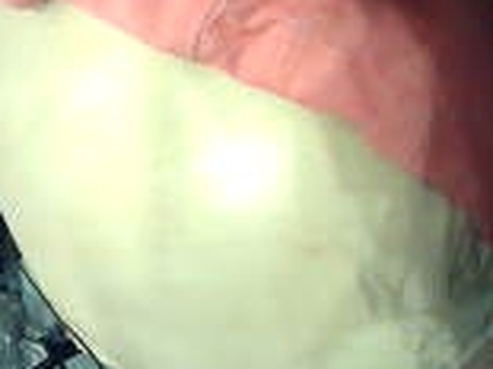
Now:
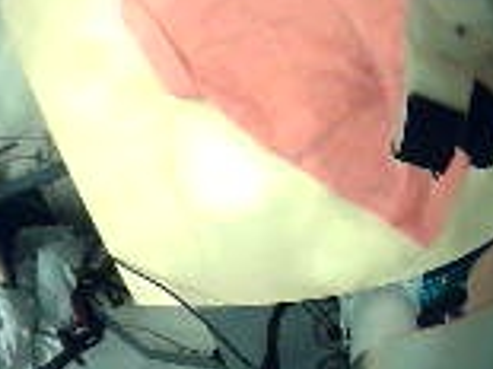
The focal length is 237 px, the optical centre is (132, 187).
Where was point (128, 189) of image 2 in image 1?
[37, 236]
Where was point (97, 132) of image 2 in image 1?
[1, 162]
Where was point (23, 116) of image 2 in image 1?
hidden
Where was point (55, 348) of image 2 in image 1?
[41, 354]
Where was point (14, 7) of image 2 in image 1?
out of view
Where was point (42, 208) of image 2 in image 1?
hidden
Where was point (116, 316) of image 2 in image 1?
hidden
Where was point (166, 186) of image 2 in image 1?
[67, 246]
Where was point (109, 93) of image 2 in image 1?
[0, 115]
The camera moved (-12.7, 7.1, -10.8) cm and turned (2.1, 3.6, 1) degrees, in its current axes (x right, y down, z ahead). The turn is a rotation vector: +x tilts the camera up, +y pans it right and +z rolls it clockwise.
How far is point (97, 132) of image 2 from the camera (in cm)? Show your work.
Same point in image 1: (1, 162)
Lens distortion: too large to triangulate
Depth: about 37.7 cm
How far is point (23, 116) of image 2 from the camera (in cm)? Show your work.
Same point in image 1: hidden, so can't triangulate
Depth: about 181.0 cm
